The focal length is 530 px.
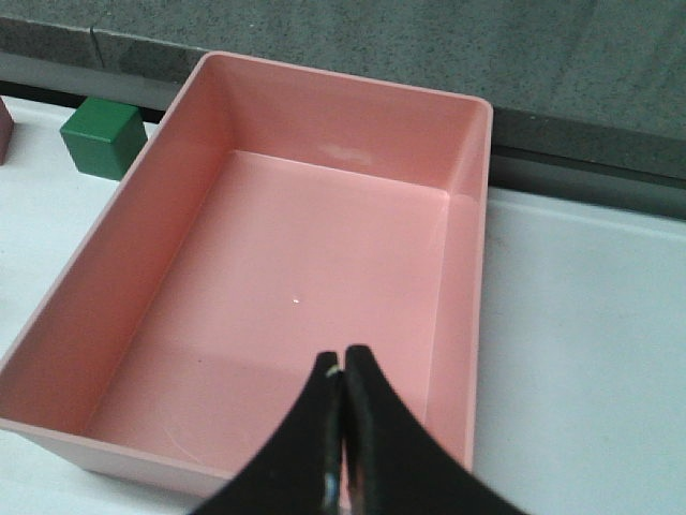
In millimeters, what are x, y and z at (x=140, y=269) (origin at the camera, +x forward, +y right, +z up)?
(382, -143, -18)

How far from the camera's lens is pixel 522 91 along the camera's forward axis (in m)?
0.448

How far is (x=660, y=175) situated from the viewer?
469 mm

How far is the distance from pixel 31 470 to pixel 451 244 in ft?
1.089

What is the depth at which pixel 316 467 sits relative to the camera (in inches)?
2.78

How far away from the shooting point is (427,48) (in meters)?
0.478

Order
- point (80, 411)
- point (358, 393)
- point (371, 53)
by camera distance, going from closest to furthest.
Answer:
point (358, 393), point (80, 411), point (371, 53)

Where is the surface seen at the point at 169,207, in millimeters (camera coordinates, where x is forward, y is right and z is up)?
(409, -131, 29)

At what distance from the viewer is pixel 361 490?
0.230ft

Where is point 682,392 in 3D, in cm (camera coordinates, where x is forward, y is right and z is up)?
(39.5, 25.5, -10.9)

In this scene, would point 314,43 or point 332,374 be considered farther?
point 314,43

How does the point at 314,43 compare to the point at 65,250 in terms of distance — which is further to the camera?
the point at 314,43

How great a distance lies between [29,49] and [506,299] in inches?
18.79

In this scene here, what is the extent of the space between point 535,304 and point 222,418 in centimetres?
26.0

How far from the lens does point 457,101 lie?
0.428 meters

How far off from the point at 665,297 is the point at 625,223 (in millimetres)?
80

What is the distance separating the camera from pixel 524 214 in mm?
493

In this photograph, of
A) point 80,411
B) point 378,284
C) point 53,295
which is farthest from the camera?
point 378,284

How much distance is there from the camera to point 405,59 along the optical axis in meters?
0.464

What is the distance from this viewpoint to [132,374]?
1.208 feet

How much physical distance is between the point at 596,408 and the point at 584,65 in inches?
11.61

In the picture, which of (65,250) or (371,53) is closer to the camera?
(65,250)
